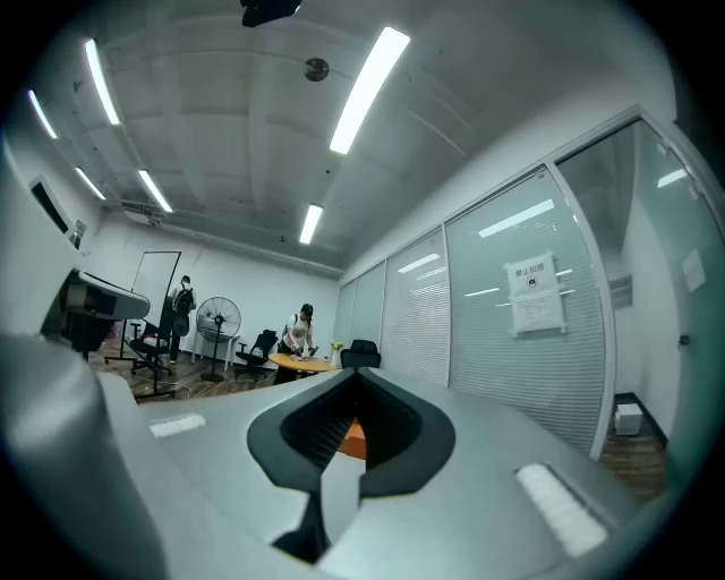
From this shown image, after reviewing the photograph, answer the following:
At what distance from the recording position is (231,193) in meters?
2.879

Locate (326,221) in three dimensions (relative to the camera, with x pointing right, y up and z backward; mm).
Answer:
(-760, 1372, -3557)

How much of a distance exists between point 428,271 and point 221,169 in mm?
3949

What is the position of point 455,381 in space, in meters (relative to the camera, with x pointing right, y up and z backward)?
(0.717, -0.738, -1.111)

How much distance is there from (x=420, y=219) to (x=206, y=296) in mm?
4404

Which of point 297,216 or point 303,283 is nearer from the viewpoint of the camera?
point 297,216

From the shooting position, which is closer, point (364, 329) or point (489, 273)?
point (489, 273)

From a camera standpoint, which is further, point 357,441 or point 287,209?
point 287,209

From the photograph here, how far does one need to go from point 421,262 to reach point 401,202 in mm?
1200

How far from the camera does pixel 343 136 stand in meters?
1.234

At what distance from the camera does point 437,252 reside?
5.307 feet

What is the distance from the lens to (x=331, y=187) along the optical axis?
8.875 ft

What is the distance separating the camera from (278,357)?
1.946 m

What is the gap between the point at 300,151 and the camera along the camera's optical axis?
2137 millimetres

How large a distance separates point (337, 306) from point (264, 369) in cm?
215.8

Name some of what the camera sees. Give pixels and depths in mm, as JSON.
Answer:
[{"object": "orange box", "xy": [354, 441], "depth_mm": 452}]

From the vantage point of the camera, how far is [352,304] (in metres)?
3.247

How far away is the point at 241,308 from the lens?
3296 mm
